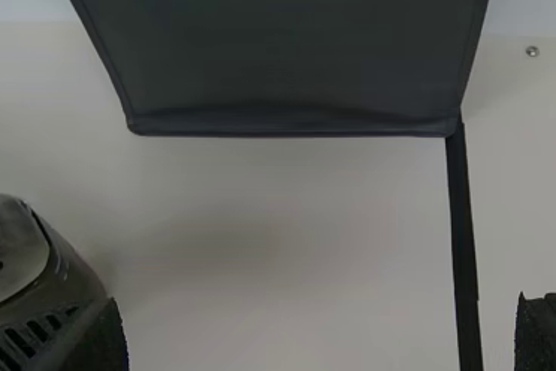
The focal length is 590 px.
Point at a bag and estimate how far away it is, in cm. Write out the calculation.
Position in the image: (233, 24)
Endpoints: (85, 26), (480, 26)
Size in pixels = 480 − 85 = 395 px
Physical size ≈ 28.9 cm
Distance = focal length × physical size / size in pixels = 590 × 28.9 / 395 = 43.2 cm
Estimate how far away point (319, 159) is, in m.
0.523
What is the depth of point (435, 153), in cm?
53.2
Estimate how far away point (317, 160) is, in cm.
52.2
